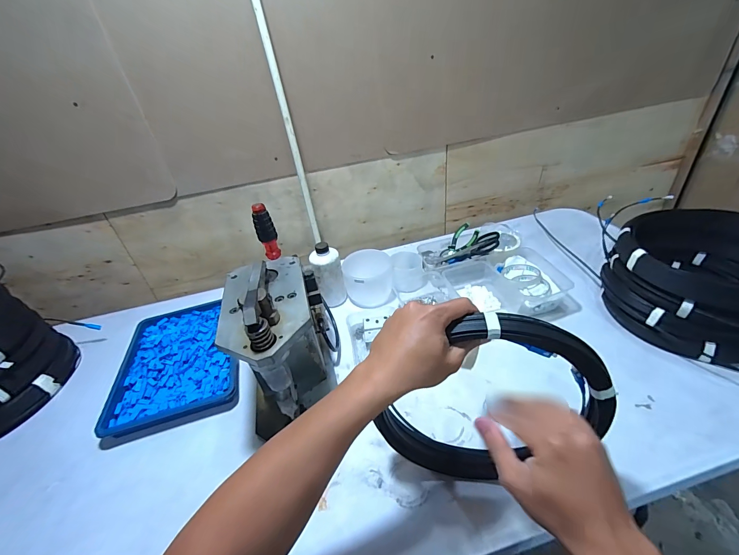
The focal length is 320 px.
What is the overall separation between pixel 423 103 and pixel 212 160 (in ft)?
1.974

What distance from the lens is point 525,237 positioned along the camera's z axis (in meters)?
0.944

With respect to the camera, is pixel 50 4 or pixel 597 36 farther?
pixel 597 36

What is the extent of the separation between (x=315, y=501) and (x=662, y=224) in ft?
2.918

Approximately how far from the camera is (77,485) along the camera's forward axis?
0.515 m

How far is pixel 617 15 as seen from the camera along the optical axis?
899 millimetres

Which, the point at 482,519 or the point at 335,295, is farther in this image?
the point at 335,295

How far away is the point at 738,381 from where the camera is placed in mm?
522

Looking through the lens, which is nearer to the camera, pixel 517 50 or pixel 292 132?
pixel 292 132

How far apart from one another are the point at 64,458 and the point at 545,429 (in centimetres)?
73.2

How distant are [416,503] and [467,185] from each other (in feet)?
3.097

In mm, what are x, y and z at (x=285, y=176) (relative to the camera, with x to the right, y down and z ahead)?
(-240, -288, 926)

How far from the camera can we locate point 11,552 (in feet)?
1.466

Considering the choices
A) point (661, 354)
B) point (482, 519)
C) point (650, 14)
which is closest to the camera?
point (482, 519)

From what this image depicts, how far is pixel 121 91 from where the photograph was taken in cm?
72.3

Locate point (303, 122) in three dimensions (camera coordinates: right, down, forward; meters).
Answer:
(-0.176, -0.415, 0.869)

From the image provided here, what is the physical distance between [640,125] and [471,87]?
67.0cm

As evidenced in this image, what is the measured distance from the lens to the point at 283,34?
2.436 ft

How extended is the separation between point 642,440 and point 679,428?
63 millimetres

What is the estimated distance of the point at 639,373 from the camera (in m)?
0.566

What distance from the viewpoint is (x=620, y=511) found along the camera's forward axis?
0.264 meters

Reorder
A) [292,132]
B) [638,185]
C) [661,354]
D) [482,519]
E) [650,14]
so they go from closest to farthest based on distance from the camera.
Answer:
[482,519]
[661,354]
[292,132]
[650,14]
[638,185]

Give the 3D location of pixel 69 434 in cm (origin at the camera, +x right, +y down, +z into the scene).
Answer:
(-53.8, 28.2, 58.2)
